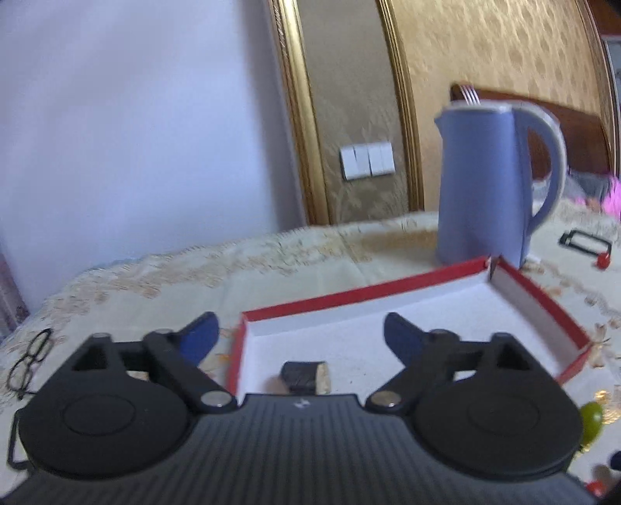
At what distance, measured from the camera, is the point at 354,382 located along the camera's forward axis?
23.3 cm

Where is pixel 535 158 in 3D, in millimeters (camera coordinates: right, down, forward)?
(1041, -389, 932)

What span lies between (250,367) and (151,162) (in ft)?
2.501

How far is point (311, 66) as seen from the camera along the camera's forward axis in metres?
0.724

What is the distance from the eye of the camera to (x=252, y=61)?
75.4 cm

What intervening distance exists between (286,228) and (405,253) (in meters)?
0.548

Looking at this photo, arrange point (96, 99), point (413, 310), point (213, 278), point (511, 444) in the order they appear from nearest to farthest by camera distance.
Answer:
point (511, 444) < point (413, 310) < point (213, 278) < point (96, 99)

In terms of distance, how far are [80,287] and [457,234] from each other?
75.8cm

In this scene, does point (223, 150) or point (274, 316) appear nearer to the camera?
point (274, 316)

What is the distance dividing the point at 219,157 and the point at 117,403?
34.06 inches

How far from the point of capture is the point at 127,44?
63.3 cm

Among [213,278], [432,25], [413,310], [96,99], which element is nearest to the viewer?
[413,310]

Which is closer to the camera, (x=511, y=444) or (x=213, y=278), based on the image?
(x=511, y=444)

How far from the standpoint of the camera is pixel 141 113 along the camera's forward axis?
0.728 metres

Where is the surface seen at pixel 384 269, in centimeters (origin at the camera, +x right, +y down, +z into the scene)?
(12.2, 3.5, 41.7)

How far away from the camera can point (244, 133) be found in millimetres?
827

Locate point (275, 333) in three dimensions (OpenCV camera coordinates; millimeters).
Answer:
(-30, 98, 313)

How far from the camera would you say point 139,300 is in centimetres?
43.1

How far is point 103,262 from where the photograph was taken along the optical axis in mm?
828

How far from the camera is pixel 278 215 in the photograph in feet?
3.057

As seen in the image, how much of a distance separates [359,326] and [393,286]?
0.060 m

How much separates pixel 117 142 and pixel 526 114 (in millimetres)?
1003

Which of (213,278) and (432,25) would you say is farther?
(432,25)
